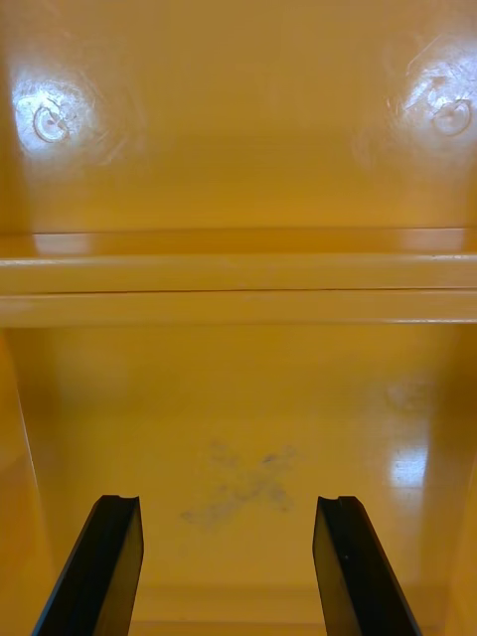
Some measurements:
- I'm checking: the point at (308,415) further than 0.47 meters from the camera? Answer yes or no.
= no
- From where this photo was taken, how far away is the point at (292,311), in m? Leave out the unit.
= 0.161
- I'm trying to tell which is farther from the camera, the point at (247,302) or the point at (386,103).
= point at (386,103)
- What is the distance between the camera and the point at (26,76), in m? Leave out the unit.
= 0.195
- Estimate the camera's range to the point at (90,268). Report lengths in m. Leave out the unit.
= 0.160
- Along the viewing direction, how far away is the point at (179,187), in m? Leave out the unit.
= 0.209
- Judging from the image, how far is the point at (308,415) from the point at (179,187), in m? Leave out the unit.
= 0.157
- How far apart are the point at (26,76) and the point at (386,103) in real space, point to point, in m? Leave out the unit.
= 0.182
